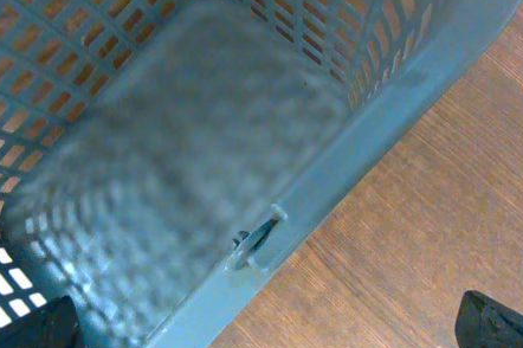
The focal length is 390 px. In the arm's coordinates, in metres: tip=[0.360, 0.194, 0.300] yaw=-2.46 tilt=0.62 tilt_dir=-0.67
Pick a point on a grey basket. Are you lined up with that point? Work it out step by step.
Grey basket: at (18, 37)
Spot straight below the gripper: (315, 257)
Gap right in the image ≈ -0.218 m
Gap up in the image ≈ 0.168 m
Image right, in the arm's axes = (cos(yaw), sin(yaw)) = (cos(-2.46), sin(-2.46)) = (-0.777, -0.630)
Image up, in the arm's axes = (-sin(yaw), cos(yaw)) = (0.630, -0.777)
Move = gap right × image right + gap up × image up = -0.218 × (-0.777, -0.630) + 0.168 × (0.630, -0.777) = (0.275, 0.007) m
New position = tip + move = (0.360, 0.194) + (0.275, 0.007) = (0.635, 0.201) m
Distance to move = √(0.275² + 0.007²) = 0.275 m
Lined up (within 0.02 m)? 0.275 ≥ 0.02, so no
